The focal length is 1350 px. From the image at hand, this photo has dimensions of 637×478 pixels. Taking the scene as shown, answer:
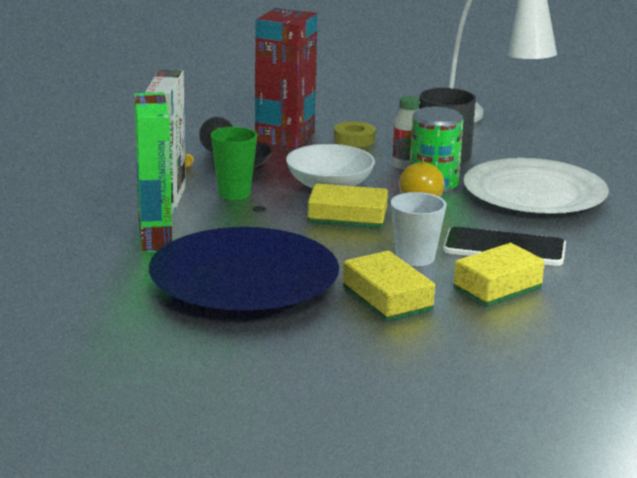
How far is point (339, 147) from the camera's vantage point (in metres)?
2.040

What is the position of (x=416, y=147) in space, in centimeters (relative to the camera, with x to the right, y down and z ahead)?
(14.3, -13.3, 196.3)

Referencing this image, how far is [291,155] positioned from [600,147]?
52.1 cm

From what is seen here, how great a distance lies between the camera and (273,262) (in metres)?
1.743

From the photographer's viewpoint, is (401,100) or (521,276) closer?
(521,276)

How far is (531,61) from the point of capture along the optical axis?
2586 mm

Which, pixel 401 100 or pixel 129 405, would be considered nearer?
pixel 129 405

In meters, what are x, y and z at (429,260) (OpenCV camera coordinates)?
(0.145, 0.028, 1.755)

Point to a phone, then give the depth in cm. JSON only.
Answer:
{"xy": [494, 239], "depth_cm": 181.4}

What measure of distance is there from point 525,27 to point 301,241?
52.3cm

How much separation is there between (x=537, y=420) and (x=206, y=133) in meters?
0.844

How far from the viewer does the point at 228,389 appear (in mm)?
1461

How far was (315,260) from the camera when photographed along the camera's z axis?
173.1cm

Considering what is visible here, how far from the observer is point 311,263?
1.727m

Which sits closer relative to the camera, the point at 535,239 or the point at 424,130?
the point at 535,239

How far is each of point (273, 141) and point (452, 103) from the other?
29.0 centimetres

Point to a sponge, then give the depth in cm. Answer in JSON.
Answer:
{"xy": [498, 274], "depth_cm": 164.7}

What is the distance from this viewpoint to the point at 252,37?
2.687 m

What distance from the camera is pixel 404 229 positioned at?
172.9cm
